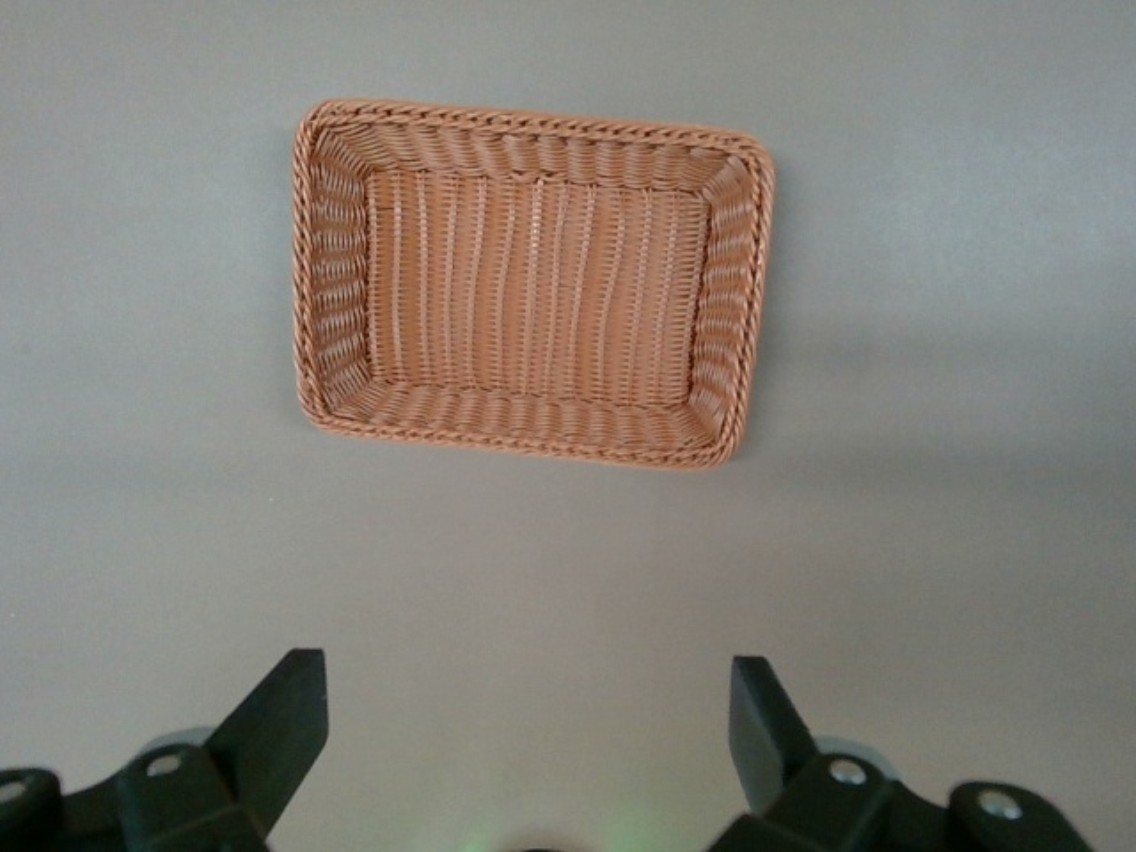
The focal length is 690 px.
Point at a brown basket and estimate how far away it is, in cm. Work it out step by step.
Pixel: (526, 283)
Edge pixels: (294, 265), (760, 303)
Span in pixels = √((760 − 294)² + (303 − 265)²) = 468 px
Real span ≈ 34.3 cm
Depth = focal length × real span ÷ span in pixels = 690 × 34.3 ÷ 468 = 50.6 cm
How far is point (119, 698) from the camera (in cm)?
66.9
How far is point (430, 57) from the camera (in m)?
0.528
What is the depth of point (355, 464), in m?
0.604
